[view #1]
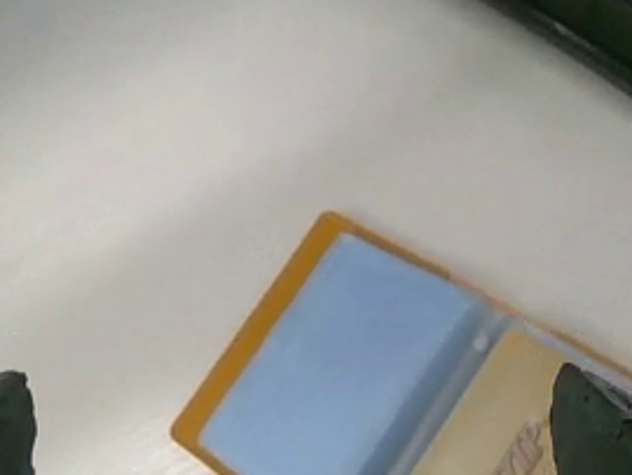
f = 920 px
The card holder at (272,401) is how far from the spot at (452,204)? about 9.8 cm
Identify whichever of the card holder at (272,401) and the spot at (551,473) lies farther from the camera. the card holder at (272,401)
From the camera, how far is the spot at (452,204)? about 34.3 cm
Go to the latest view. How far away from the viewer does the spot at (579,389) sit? about 13.6 cm
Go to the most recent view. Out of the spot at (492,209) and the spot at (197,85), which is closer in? the spot at (492,209)
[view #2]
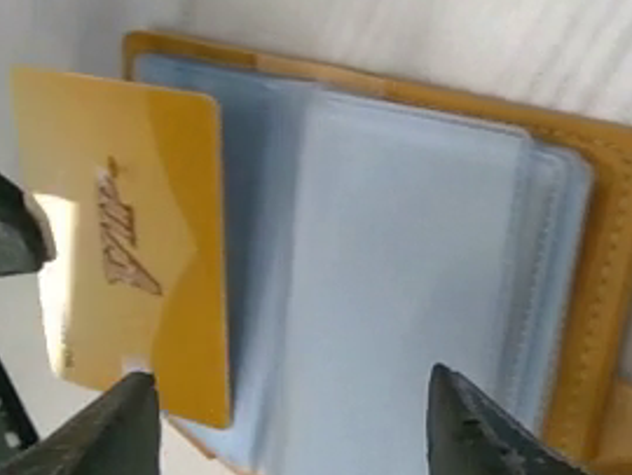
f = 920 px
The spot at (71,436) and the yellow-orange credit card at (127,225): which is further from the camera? the yellow-orange credit card at (127,225)
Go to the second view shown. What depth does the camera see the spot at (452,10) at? about 17.6 cm
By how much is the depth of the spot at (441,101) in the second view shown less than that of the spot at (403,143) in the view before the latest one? 18.5 cm
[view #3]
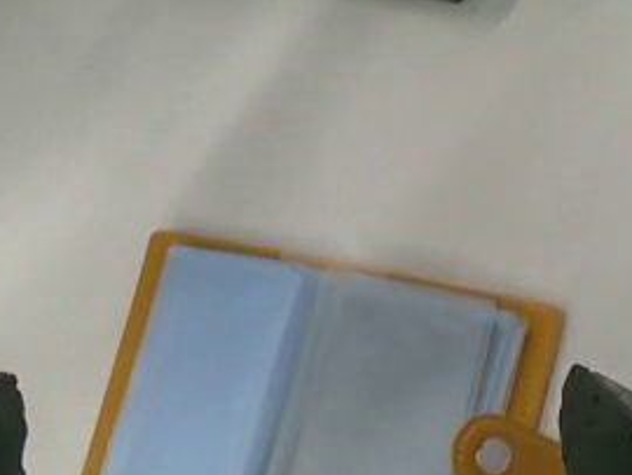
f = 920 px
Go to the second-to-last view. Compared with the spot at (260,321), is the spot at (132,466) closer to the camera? yes
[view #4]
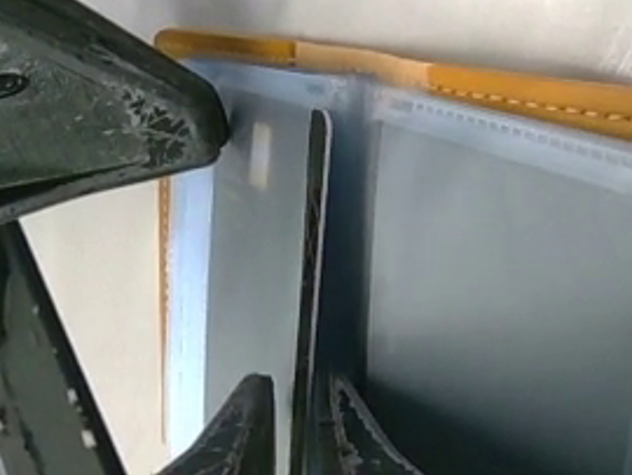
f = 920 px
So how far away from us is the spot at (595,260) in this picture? about 10.2 cm
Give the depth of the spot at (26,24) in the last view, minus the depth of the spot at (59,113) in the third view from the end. -4.7 cm
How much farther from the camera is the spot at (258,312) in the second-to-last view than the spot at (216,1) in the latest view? 12.4 cm
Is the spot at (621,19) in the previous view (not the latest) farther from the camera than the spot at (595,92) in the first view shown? no
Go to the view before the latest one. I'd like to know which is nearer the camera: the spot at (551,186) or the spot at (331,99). the spot at (551,186)
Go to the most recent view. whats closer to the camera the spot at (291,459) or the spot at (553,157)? the spot at (553,157)
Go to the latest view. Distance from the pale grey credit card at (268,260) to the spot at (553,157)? about 6.8 cm
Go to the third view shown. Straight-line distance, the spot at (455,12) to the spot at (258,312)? about 12.6 cm
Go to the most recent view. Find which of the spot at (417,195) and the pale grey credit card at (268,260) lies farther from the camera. the pale grey credit card at (268,260)
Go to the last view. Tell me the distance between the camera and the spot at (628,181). about 9.7 cm
